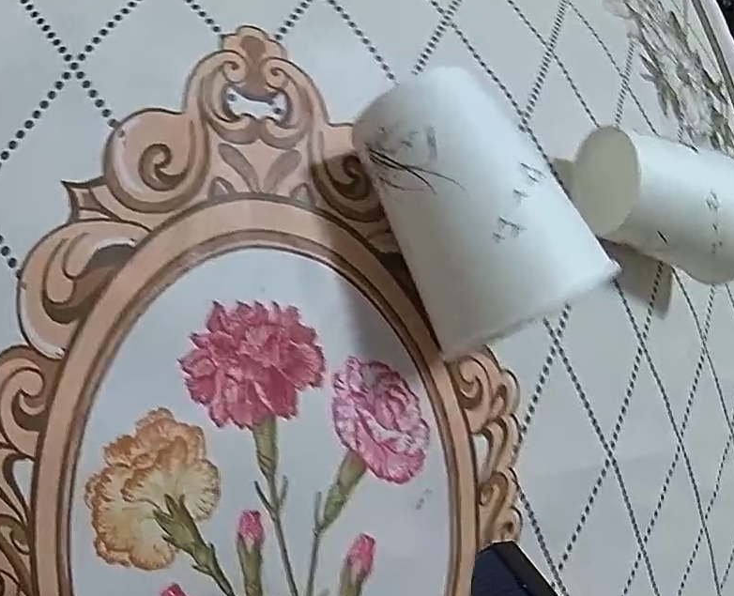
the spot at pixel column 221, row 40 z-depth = 8.1 in
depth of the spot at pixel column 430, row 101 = 7.0 in
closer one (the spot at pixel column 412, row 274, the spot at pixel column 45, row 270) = the spot at pixel column 45, row 270
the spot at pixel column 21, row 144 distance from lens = 6.6 in
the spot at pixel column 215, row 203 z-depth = 7.6 in
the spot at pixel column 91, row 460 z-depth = 6.3 in
